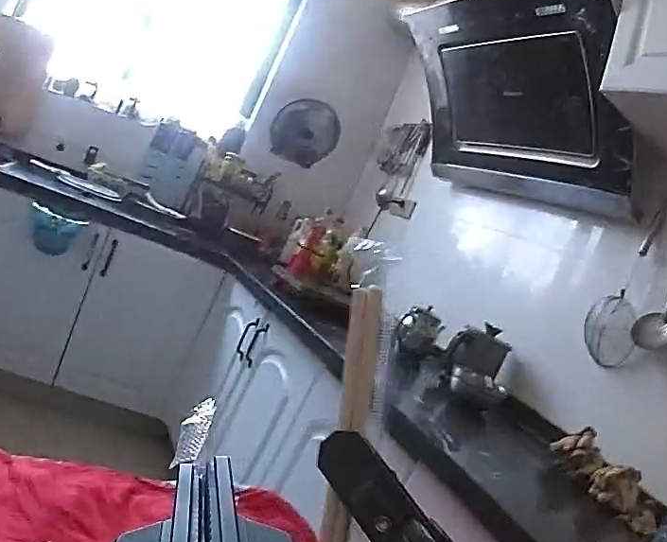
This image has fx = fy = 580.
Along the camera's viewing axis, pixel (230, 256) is 6.2 feet out.
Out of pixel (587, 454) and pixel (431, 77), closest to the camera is pixel (587, 454).
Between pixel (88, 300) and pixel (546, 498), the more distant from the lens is pixel (88, 300).
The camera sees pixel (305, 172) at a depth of 8.1 feet.
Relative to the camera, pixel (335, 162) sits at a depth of 8.3 feet.
